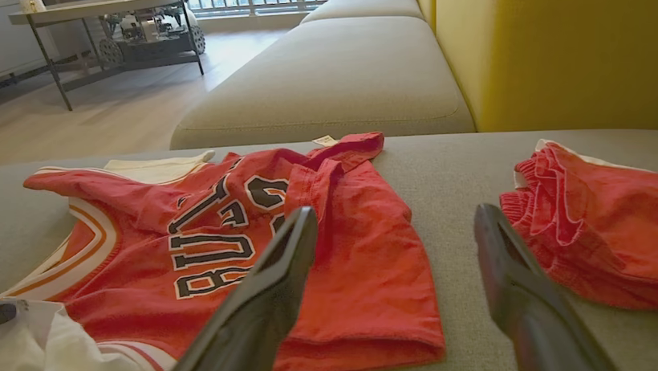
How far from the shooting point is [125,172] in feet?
1.644

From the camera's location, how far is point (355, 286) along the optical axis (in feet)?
0.874

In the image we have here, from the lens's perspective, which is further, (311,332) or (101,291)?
(101,291)

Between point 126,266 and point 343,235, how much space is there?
15.8cm

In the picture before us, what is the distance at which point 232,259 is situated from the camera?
0.313 metres

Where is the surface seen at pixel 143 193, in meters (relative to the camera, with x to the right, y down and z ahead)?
(-0.162, 0.007, 0.376)

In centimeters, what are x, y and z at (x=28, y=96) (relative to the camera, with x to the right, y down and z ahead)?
(-172.6, -51.4, 251.8)

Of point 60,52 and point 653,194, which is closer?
point 653,194

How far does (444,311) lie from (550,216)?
0.099 m

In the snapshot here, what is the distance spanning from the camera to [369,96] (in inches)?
28.61

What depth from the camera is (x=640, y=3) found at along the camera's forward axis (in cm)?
48.9

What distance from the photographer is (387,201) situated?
313 millimetres

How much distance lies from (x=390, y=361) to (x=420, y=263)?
7.1 centimetres

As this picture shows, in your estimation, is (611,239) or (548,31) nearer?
(611,239)

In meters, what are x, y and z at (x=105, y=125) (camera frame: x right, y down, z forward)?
(-0.980, -0.265, 1.905)

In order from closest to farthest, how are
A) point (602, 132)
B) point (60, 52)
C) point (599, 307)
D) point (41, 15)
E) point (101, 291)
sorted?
point (599, 307), point (101, 291), point (602, 132), point (41, 15), point (60, 52)

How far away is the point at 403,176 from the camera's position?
1.300 ft

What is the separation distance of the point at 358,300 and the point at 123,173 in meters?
0.361

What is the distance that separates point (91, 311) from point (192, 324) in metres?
0.073

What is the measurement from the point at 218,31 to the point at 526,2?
386.8 cm

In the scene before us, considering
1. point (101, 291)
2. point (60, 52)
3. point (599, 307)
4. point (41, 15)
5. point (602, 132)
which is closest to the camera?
point (599, 307)

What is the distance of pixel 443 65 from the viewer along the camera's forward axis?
91.1cm

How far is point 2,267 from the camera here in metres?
0.358
